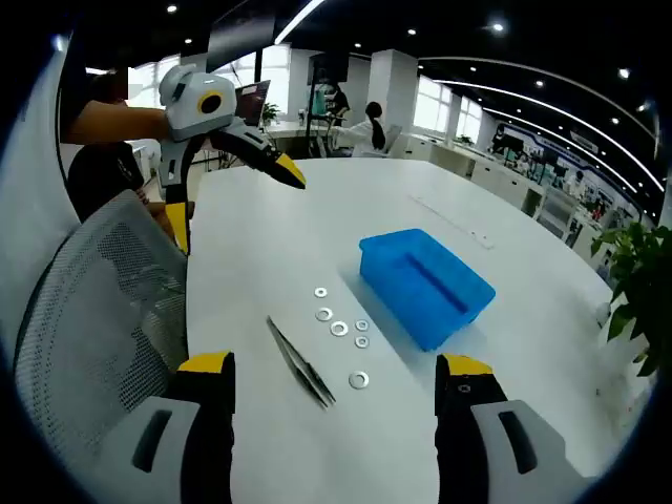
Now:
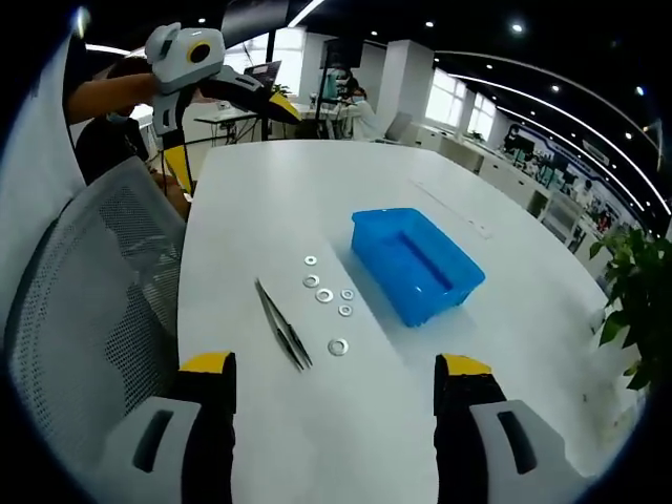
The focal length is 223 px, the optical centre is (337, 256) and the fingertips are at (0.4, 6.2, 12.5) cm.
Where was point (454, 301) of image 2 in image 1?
[467, 321]
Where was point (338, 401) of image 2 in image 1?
[363, 435]
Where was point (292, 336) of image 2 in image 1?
[312, 374]
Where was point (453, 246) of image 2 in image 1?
[461, 265]
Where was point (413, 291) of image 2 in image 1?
[426, 315]
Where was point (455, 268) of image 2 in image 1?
[465, 287]
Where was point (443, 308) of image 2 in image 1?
[457, 328]
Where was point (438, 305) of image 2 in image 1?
[452, 326]
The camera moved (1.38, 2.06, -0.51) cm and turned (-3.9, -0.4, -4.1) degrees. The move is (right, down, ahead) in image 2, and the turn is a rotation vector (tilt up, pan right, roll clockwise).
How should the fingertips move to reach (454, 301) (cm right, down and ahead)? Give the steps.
Match in image 1: (467, 321)
Lens distortion: too large to triangulate
Estimated depth ~ 23.1 cm
Right of the camera ~ 13.6 cm
Down from the camera ~ 5.3 cm
Offset = (right, down, depth) - fingertips = (13.6, 5.3, 23.1) - (0.4, 6.2, 12.5) = (13.2, -0.9, 10.6) cm
Would the fingertips close on that exact spot? no
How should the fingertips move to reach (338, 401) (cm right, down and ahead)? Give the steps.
Match in image 1: (363, 435)
Lens distortion: too large to triangulate
Estimated depth ~ 16.7 cm
Right of the camera ~ 0.1 cm
Down from the camera ~ 12.8 cm
Offset = (right, down, depth) - fingertips = (0.1, 12.8, 16.7) - (0.4, 6.2, 12.5) = (-0.3, 6.6, 4.2) cm
Would the fingertips close on that exact spot? no
